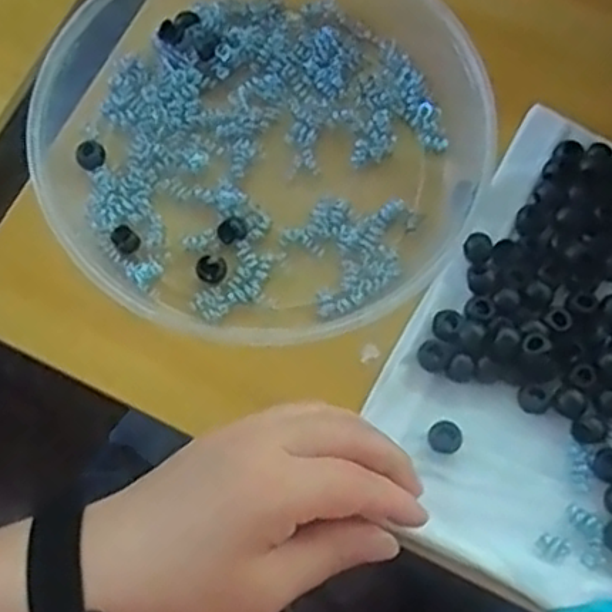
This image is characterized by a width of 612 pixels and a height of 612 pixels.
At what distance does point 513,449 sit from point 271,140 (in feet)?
0.662

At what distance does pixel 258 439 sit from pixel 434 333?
0.377 ft

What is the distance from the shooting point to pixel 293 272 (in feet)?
1.460

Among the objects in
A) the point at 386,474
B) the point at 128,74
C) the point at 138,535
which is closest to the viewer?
the point at 138,535

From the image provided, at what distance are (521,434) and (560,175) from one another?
5.33 inches

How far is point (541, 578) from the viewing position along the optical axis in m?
0.400

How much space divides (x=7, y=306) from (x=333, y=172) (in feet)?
0.612

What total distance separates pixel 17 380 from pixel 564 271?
2.272 ft

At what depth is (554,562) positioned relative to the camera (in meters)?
0.403

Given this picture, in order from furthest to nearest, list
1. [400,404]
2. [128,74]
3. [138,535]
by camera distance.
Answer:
[128,74] > [400,404] > [138,535]

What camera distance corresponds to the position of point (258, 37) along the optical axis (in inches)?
18.87

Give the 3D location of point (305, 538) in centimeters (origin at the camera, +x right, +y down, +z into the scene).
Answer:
(0.0, 9.6, 36.1)

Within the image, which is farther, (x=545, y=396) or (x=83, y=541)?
(x=545, y=396)

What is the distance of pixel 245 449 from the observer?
0.356m

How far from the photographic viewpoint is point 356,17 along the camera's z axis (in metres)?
0.488

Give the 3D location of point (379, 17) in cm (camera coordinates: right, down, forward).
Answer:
(4.1, -16.0, 48.3)

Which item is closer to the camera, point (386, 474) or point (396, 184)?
point (386, 474)

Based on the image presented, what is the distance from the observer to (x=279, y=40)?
0.479m

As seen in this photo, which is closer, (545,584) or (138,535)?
(138,535)

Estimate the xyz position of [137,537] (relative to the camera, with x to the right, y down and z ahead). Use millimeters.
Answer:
(-68, 93, 346)

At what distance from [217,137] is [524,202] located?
166 millimetres

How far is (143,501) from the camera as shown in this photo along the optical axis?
1.172 ft

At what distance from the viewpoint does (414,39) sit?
474mm
